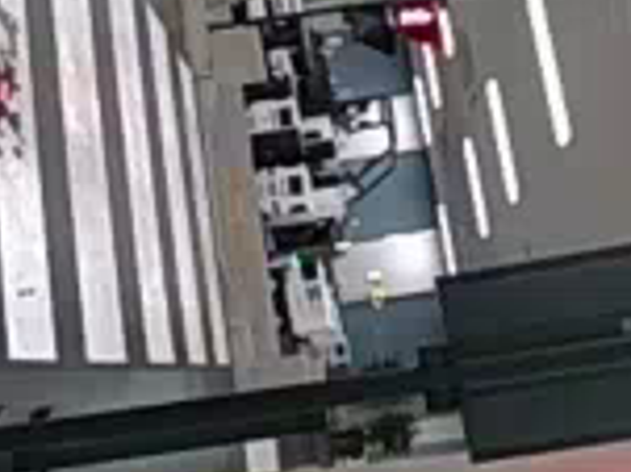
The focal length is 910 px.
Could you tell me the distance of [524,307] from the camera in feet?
5.53

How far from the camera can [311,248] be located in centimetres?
869.9

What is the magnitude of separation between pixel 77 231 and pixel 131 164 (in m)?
0.99

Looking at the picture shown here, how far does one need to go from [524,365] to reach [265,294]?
6147mm

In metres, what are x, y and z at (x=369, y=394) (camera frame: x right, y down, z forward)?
(0.089, 0.273, 1.596)

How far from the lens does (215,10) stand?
25.113ft

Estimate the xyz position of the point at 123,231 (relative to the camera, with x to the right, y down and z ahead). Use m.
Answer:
(-0.866, -0.020, 4.006)

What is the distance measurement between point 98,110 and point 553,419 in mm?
2721

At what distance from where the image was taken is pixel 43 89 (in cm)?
320.6

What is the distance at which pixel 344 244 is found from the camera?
8772 mm

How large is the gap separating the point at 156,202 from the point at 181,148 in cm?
105.4

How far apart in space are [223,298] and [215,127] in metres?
1.53

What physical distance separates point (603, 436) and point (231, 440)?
0.67m

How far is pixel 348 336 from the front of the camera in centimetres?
868.4

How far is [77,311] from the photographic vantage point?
3236mm

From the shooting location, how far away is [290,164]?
8.36m

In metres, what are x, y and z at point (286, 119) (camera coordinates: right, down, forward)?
(-0.284, -1.072, 8.264)

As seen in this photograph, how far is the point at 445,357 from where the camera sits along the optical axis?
164.0 cm
